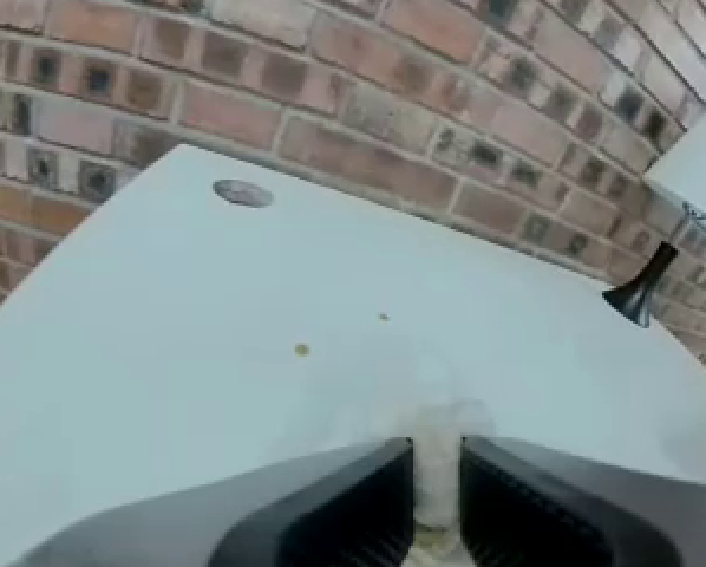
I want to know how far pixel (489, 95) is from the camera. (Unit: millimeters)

Approximately 387 millimetres.

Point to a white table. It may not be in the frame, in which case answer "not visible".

(131, 374)

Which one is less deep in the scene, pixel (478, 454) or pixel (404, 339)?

Pixel (478, 454).

